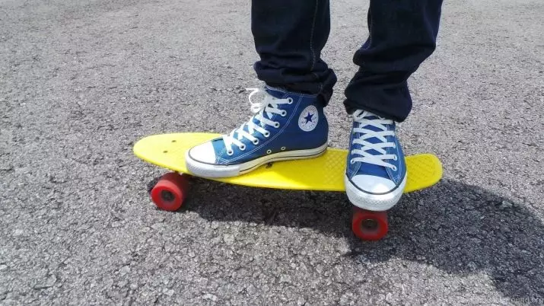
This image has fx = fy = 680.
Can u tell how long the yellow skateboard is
Maybe 0.58 meters.
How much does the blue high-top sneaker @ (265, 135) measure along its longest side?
0.28 meters end to end.
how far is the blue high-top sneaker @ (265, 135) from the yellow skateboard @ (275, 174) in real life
Around 0.08 meters, point to point.
